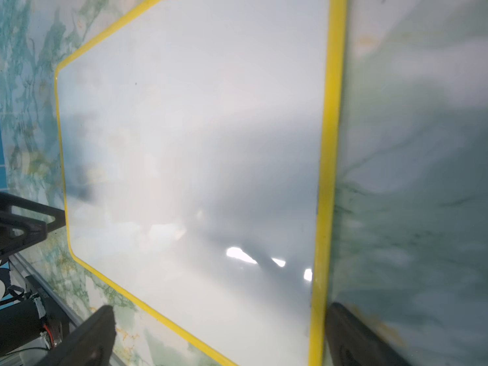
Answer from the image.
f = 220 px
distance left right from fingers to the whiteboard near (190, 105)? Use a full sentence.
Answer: The off-center distance of the whiteboard near (190, 105) from the gripper centerline is 1.5 centimetres left.
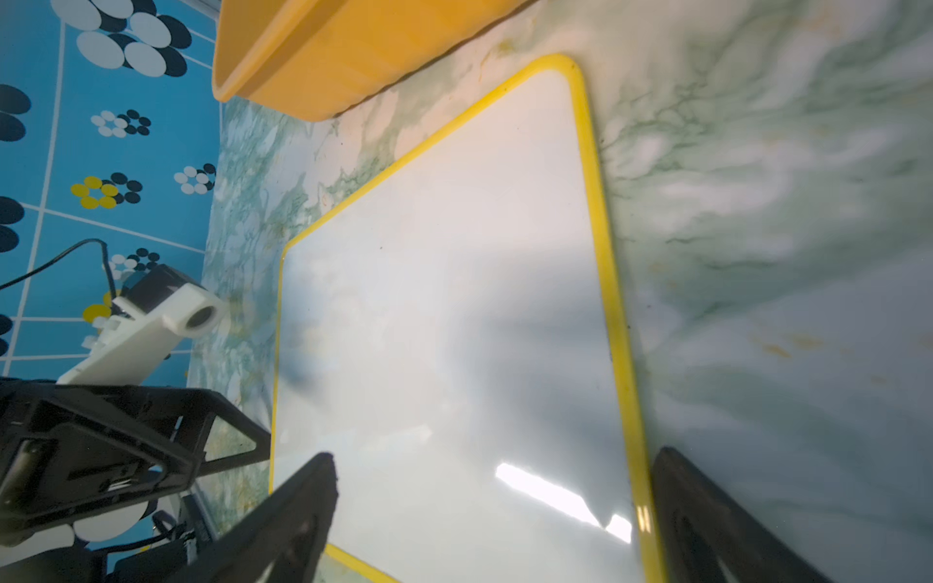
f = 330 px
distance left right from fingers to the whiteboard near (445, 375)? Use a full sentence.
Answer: The off-center distance of the whiteboard near (445, 375) from the gripper centerline is 1.8 centimetres left.
